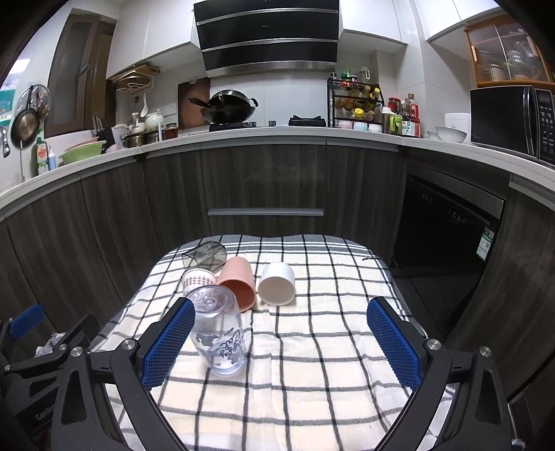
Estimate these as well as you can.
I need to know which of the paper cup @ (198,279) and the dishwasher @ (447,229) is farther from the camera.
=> dishwasher
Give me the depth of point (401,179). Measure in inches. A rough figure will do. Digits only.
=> 36
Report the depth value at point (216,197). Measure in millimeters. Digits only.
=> 1034
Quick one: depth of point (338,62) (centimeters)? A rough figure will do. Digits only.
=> 106
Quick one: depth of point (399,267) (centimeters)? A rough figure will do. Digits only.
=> 98
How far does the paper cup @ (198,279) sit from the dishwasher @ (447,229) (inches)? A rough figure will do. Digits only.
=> 30
